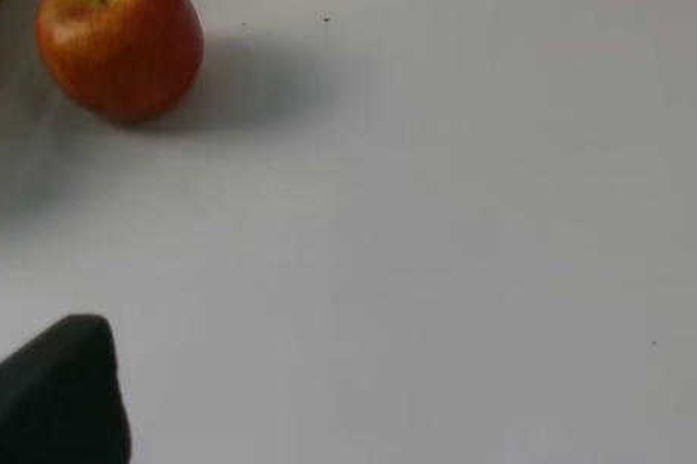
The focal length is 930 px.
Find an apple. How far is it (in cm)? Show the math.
Position in the image: (120, 35)
Endpoints: (54, 80), (190, 2)
Size in the image = √((190 − 54)² + (80 − 2)²) = 157 px
Actual size ≈ 7.8 cm
Depth = focal length × actual size / size in the image = 930 × 7.8 / 157 = 46.2 cm
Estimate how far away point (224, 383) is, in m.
0.402
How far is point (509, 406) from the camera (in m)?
0.391
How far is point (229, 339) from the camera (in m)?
0.415
